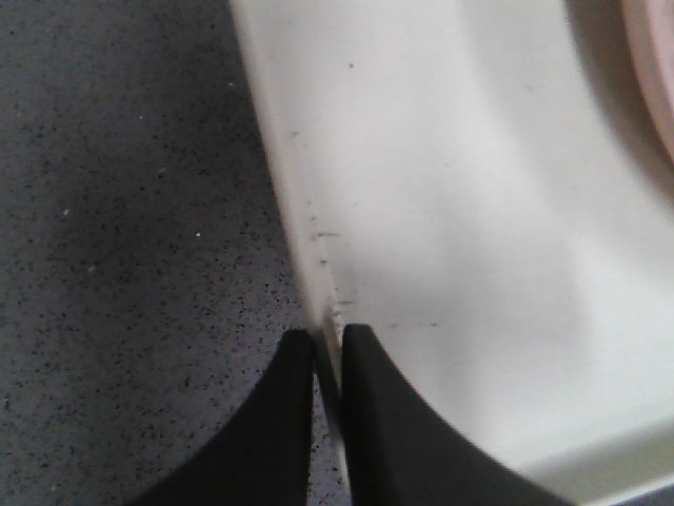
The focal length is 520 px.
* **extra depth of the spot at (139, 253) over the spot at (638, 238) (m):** 0.115
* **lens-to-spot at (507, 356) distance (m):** 0.139
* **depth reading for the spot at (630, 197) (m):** 0.141
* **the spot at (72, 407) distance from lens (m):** 0.239
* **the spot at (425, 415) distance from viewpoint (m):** 0.081
